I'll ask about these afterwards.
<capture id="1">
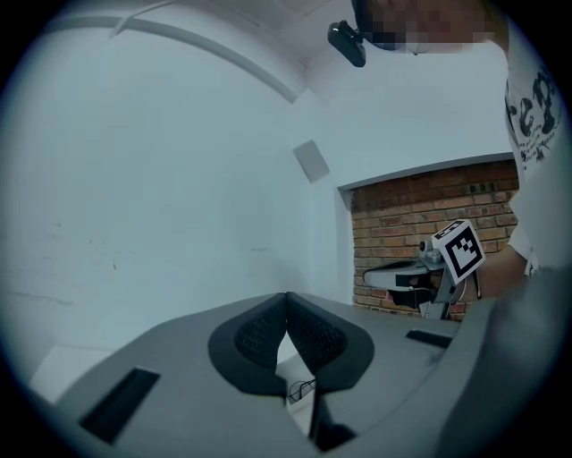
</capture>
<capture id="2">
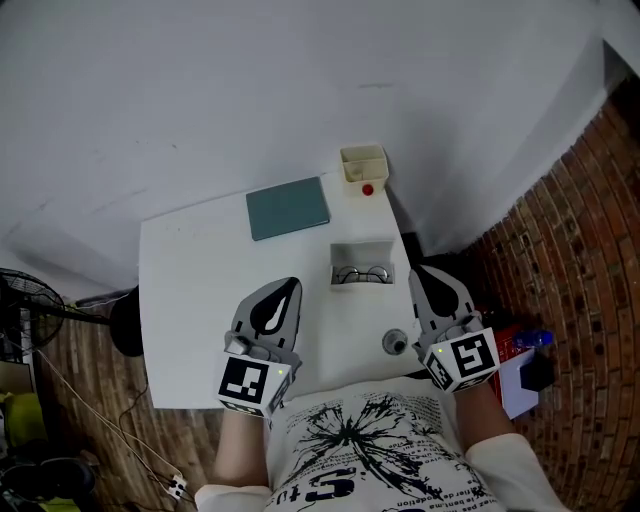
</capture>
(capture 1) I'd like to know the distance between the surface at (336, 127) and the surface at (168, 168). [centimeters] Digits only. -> 97.4
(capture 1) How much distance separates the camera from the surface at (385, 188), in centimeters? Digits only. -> 70.9
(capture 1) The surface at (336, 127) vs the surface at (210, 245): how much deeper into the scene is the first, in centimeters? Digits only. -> 35.0
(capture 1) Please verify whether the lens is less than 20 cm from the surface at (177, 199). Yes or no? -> no
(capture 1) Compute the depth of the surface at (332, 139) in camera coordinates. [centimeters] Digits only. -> 78.3
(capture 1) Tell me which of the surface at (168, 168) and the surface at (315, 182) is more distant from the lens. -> surface at (315, 182)
